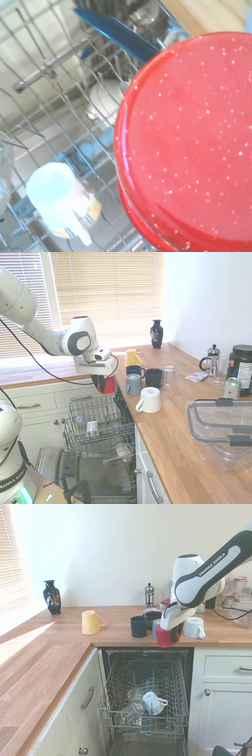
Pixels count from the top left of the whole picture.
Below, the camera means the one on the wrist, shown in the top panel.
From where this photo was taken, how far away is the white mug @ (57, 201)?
Roughly 379 millimeters.

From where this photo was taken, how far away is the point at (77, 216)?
Roughly 402 millimeters.

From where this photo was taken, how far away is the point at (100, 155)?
Roughly 497 millimeters.

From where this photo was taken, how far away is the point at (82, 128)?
Roughly 878 millimeters.

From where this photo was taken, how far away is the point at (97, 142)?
Roughly 498 millimeters.

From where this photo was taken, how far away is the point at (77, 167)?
Roughly 499 millimeters.

